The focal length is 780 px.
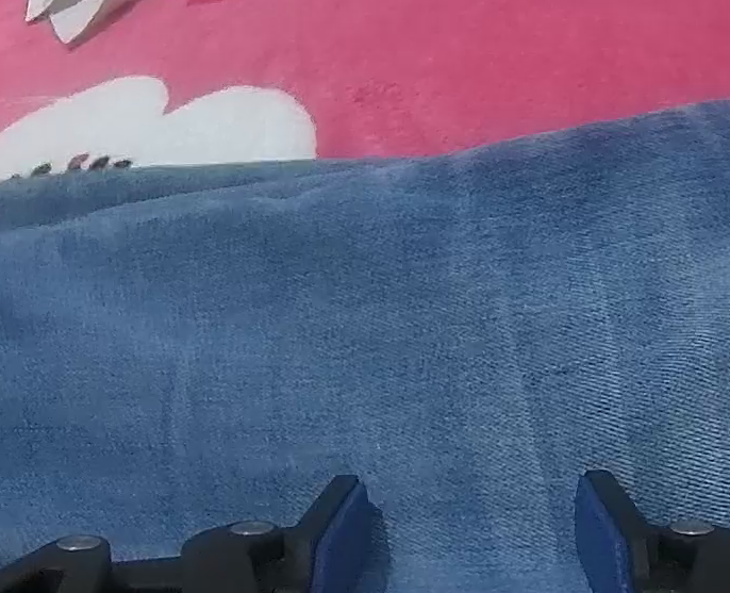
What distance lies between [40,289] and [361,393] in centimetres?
10.4

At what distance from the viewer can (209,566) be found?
0.091m

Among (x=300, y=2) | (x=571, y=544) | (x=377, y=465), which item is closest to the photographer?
(x=571, y=544)

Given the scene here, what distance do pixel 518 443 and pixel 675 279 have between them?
0.053 metres

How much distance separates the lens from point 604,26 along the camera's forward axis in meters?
0.292

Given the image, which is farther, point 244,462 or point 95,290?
point 95,290

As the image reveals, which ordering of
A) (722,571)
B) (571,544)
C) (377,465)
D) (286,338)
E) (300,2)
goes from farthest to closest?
(300,2) > (286,338) > (377,465) > (571,544) > (722,571)

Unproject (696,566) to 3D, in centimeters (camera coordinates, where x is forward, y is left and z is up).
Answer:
(8.4, -3.8, -3.2)

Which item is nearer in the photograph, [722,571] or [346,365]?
[722,571]

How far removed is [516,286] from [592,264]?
0.061 feet

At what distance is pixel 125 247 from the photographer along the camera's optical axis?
22.5cm

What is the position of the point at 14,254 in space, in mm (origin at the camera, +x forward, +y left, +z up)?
(232, 110, 13)

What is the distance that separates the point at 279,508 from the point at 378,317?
0.051 metres

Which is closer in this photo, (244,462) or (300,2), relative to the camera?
(244,462)

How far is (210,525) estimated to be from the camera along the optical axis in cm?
17.0

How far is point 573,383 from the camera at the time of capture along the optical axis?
0.535 ft

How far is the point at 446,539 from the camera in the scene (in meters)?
0.155

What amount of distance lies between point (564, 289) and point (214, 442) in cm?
8.8

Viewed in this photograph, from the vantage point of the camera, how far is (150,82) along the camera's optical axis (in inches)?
13.92

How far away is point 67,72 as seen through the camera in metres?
0.393

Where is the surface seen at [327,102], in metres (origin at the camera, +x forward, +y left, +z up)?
(0.293, 0.015, 0.072)

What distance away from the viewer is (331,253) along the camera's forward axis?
0.664 ft
